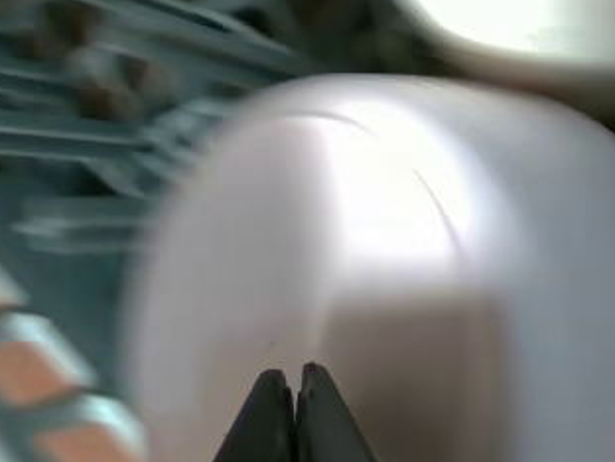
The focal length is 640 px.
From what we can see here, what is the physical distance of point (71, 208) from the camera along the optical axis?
0.251 metres

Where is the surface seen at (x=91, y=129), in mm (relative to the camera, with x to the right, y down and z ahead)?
(-85, -40, 246)

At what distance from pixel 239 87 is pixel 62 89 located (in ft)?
0.317

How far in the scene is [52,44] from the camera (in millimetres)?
275

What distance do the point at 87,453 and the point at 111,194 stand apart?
0.116m

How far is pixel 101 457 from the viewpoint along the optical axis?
6.79 inches

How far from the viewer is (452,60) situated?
18.7 centimetres

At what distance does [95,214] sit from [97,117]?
4.4cm

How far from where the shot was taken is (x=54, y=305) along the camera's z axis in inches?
8.43

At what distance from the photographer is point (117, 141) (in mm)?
248

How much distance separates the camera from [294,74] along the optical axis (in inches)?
8.40

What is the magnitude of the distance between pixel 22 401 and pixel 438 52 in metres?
0.155

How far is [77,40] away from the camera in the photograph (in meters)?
0.266

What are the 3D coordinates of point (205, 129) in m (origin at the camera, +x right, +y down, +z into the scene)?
(-0.038, -0.038, 0.233)

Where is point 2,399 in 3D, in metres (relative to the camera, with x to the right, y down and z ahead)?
(-0.083, 0.046, 0.173)

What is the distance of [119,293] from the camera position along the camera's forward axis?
23.2 centimetres
